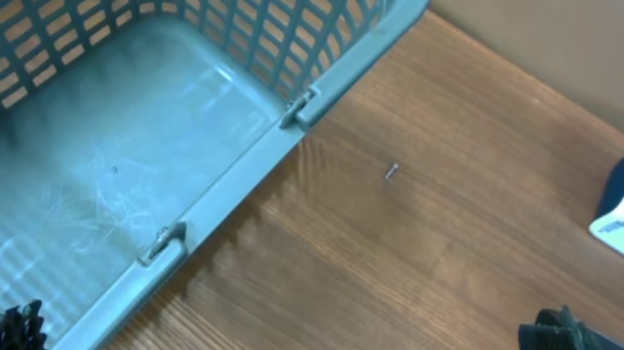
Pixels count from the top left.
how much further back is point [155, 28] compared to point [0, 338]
Behind point [0, 338], at a greater camera distance, sits point [155, 28], by 468 millimeters.
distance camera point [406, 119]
From the lens, point [406, 119] is about 616 millimeters away.
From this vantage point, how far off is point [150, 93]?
Looking through the camera, point [150, 93] is about 527 millimeters away.
